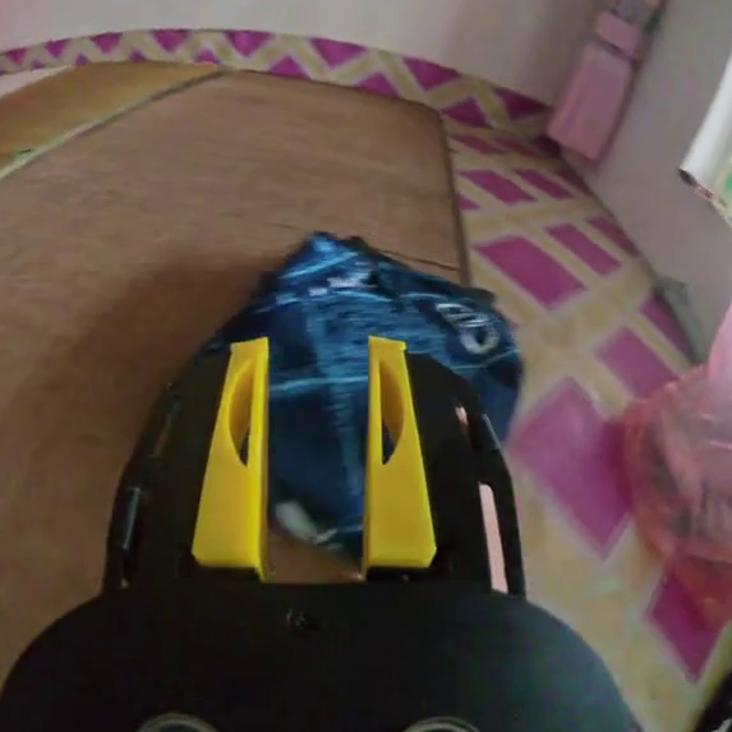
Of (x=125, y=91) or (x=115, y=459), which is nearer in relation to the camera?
(x=115, y=459)

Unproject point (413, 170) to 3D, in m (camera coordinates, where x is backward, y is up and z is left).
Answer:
(-0.854, 0.500, -0.132)

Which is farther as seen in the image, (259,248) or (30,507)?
(259,248)

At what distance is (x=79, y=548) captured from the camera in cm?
24.2

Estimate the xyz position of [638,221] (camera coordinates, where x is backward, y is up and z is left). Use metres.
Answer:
(-0.969, 0.455, -0.925)

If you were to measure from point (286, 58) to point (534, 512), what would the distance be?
194.2 cm

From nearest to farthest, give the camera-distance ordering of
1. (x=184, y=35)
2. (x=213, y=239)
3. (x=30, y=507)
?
1. (x=30, y=507)
2. (x=213, y=239)
3. (x=184, y=35)

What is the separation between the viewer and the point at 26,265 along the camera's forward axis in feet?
1.287

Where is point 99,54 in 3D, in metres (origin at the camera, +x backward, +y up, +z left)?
(-1.206, 1.780, 1.476)

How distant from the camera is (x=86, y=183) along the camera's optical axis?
0.542 metres

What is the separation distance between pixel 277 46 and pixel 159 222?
146.8cm

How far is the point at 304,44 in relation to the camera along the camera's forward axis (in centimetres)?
126.0

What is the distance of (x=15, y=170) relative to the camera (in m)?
0.518

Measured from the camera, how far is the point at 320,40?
4.084 feet

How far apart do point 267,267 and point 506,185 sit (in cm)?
81.3

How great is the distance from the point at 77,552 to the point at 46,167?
2.780 feet

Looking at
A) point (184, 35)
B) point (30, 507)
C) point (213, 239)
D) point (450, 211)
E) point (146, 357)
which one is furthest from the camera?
point (184, 35)

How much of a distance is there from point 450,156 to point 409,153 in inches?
6.18

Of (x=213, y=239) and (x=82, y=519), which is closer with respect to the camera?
(x=82, y=519)

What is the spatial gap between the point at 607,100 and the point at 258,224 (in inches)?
55.13

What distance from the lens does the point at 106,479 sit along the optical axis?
28.6 centimetres

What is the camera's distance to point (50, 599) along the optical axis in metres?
0.199

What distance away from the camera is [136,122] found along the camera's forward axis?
74.8 centimetres
